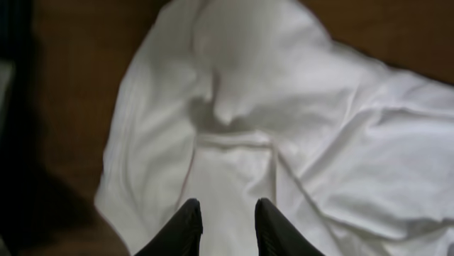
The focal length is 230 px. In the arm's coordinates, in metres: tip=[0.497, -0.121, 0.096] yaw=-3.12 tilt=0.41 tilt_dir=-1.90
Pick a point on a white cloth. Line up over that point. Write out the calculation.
White cloth: pixel (234, 163)
Going straight down, the gripper lands at: (209, 160)
Gap right in the picture ≈ 0.020 m
Gap up in the picture ≈ -0.003 m
Picture right, in the arm's axes = (cos(yaw), sin(yaw)) = (cos(-3.12), sin(-3.12)) = (-1.000, -0.022)
Picture up, in the arm's axes = (-sin(yaw), cos(yaw)) = (0.022, -1.000)
Move = gap right * picture right + gap up * picture up = 0.020 * (-1.000, -0.022) + (-0.003) * (0.022, -1.000) = (-0.020, 0.003) m
Goal = tip + move = (0.497, -0.121) + (-0.020, 0.003) = (0.477, -0.118) m
Length of the move = sqrt((-0.020)^2 + 0.003^2) = 0.02022 m
Lined up before the move (within 0.02 m)? 0.02022 >= 0.02, so no
